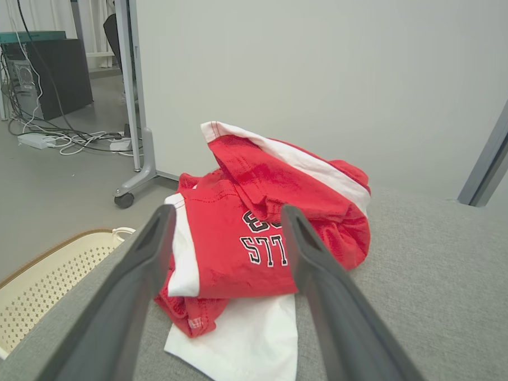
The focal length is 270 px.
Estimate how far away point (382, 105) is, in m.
0.65
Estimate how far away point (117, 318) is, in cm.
6.5
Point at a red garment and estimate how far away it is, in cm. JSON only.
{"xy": [231, 261], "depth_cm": 19.8}
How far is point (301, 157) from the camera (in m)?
0.27
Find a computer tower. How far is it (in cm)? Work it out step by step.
Position in the image: (61, 52)
Endpoints: (10, 84), (87, 71)
Span in the image = sqrt((87 - 10)^2 + (84 - 71)^2) = 78 px
True span ≈ 50.9 cm
Depth = focal length * true span / span in the image = 270 * 50.9 / 78 = 176.2 cm
